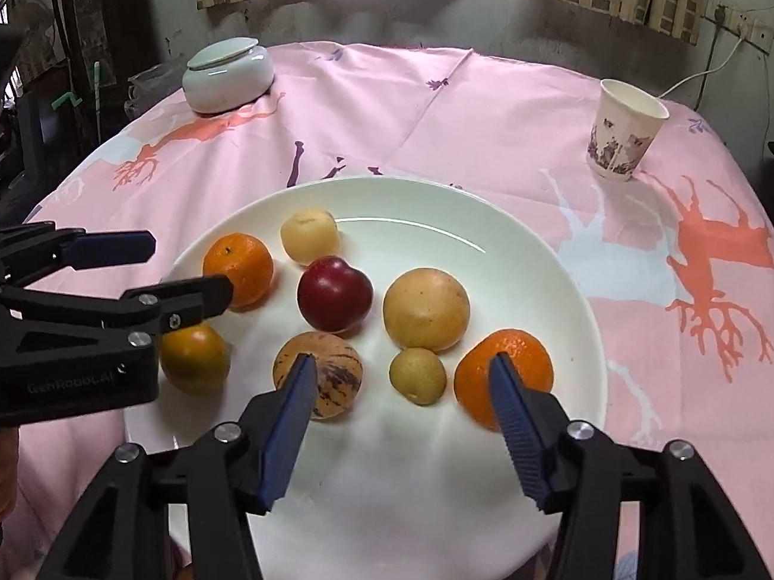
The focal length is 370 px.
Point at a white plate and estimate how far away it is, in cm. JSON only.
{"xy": [528, 260], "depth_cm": 20.9}
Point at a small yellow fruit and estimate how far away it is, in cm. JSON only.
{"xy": [418, 376], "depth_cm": 16.2}
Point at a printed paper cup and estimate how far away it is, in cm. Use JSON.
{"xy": [626, 130], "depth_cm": 26.0}
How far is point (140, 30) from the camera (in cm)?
99.4
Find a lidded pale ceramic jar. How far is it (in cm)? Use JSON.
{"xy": [228, 73], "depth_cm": 39.1}
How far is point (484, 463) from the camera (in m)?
0.15
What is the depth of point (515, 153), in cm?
32.9
